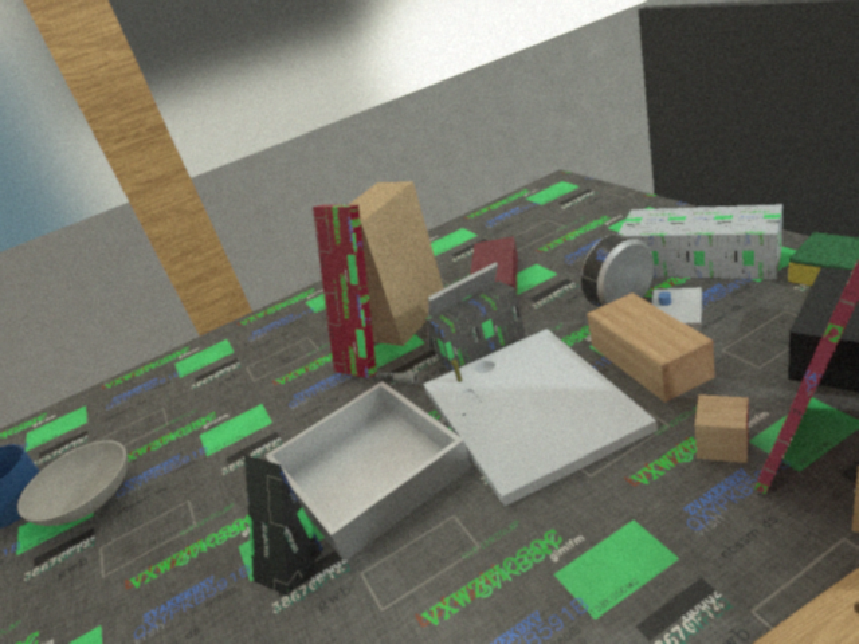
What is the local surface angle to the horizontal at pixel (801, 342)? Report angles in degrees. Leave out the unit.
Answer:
90
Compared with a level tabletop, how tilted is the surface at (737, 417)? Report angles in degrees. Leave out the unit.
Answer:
0
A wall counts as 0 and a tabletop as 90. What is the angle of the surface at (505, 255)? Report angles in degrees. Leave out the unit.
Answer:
89
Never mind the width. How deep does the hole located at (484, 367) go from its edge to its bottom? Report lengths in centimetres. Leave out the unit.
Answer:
0.8
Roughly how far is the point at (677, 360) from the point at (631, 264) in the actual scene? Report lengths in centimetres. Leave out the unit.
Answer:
16.3
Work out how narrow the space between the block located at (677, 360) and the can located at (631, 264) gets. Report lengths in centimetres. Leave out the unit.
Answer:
2.4
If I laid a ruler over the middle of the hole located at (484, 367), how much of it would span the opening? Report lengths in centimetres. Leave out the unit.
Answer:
2.3
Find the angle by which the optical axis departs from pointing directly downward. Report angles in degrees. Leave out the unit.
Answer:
60
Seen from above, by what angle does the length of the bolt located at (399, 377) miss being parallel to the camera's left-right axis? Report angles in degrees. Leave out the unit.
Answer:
23
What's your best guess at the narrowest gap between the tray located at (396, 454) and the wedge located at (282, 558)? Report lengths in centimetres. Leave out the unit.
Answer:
0.7
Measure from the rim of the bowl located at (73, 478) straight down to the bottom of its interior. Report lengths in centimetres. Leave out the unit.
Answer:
3.0
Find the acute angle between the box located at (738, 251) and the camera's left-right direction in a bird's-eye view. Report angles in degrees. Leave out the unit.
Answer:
28
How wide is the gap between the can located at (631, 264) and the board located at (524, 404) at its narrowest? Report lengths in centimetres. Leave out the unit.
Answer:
5.7
